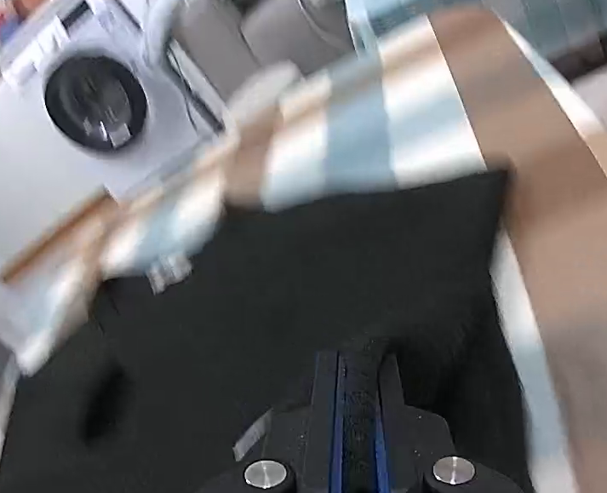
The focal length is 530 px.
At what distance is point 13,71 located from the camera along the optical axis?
6.981 ft

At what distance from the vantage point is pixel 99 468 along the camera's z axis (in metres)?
0.348

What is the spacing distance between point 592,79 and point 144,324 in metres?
1.157

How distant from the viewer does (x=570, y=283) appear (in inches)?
9.80

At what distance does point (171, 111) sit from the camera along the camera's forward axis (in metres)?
2.255

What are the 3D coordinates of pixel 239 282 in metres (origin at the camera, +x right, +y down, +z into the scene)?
(-0.050, 0.028, 0.404)

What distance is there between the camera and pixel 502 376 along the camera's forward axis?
226mm

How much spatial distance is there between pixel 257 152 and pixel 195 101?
5.859 ft

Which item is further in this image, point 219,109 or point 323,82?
point 219,109

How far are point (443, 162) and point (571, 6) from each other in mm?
918

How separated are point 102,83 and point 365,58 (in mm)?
1923

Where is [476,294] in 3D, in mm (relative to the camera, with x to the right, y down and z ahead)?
(91, 26, 265)

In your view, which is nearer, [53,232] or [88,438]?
[88,438]

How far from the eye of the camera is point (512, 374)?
22.7 cm

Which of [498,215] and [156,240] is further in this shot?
[156,240]

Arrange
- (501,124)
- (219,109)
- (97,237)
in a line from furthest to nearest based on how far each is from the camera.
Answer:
(219,109)
(97,237)
(501,124)

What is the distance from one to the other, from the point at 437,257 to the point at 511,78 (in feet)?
0.677

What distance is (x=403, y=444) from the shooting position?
0.278 feet

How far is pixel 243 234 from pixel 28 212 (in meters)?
2.883

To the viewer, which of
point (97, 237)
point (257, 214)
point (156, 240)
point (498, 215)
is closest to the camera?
point (498, 215)

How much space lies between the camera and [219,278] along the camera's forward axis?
0.425 metres

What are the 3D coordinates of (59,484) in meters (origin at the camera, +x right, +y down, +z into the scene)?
(-0.200, 0.190, 0.356)

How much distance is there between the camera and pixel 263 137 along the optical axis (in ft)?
2.016
